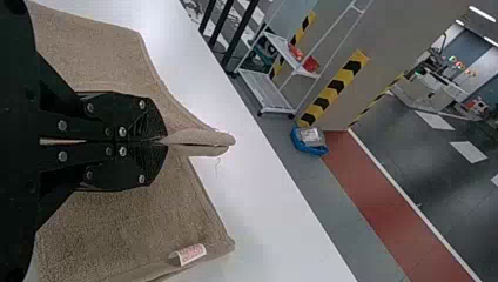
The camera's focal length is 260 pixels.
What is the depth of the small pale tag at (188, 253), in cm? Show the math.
Actual size ≈ 3.6 cm
Edges: (170, 262), (204, 247)
Apparent size = √((204 − 170)² + (262 − 247)²) = 37 px
Distance from the camera = focal length × actual size ÷ apparent size = 260 × 3.6 ÷ 37 = 25.3 cm
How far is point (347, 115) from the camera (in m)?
2.55
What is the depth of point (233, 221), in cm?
31.0
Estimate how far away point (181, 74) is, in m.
0.48
